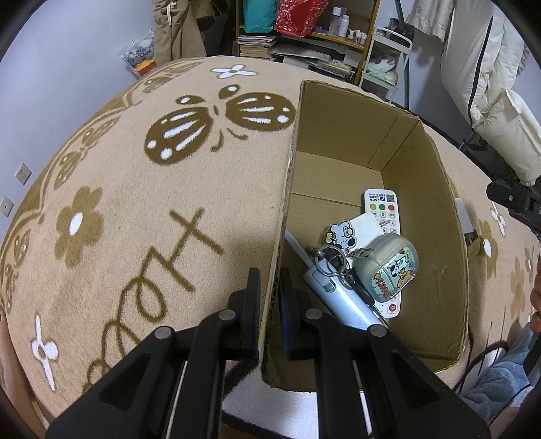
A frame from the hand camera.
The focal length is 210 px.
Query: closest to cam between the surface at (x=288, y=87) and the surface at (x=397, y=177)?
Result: It's the surface at (x=397, y=177).
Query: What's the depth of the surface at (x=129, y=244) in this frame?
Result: Approximately 7.8 in.
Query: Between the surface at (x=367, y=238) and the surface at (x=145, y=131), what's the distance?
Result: Around 13.6 in.
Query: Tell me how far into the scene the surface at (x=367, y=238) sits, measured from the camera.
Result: Maybe 7.1 in.
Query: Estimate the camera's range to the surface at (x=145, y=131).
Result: It's about 10.8 in away.
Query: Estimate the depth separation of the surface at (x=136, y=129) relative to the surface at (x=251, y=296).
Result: Estimated 7.3 in.
